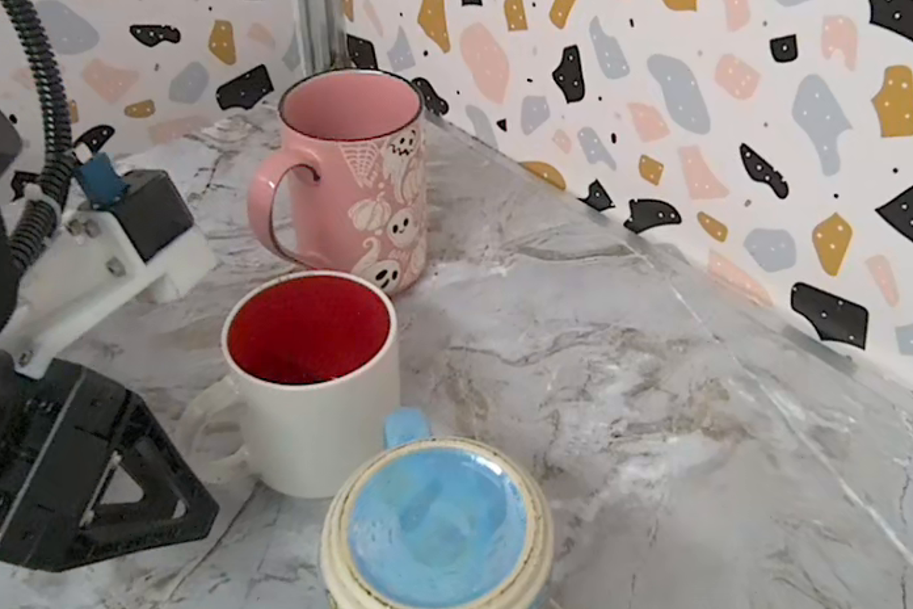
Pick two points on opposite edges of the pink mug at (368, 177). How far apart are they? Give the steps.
Real size ≈ 9.0 cm
Opposite edges: (282, 148), (425, 196)
Apparent size = sqrt((425 - 282)^2 + (196 - 148)^2) = 151 px
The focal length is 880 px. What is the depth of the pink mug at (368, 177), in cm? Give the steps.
Depth = focal length * real size / apparent size = 880 * 9.0 / 151 = 52.5 cm
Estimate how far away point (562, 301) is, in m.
0.60
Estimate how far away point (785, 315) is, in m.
0.62
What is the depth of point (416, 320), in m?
0.57
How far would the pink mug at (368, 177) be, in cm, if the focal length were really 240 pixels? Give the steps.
Depth = focal length * real size / apparent size = 240 * 9.0 / 151 = 14.3 cm
